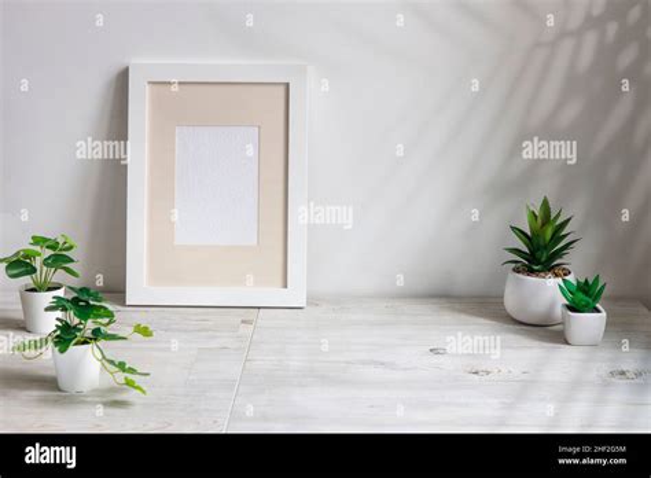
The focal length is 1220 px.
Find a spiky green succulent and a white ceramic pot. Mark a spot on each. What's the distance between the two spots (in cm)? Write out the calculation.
Spiky green succulent: pixel (541, 239), depth ≈ 162.5 cm
White ceramic pot: pixel (533, 298), depth ≈ 161.9 cm
Difference in the image plane ≈ 7.9 cm
Depth difference = 162.5 - 161.9 = 0.6 cm
Distance = sqrt(difference in the image plane^2 + depth difference^2) = sqrt(7.9^2 + 0.6^2) = 7.9 cm
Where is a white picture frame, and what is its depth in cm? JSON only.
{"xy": [293, 187], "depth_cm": 171.4}
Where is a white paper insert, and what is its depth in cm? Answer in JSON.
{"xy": [216, 186], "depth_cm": 172.9}
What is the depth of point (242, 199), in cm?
172.6
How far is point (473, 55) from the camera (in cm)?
172.9
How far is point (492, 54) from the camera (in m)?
1.73
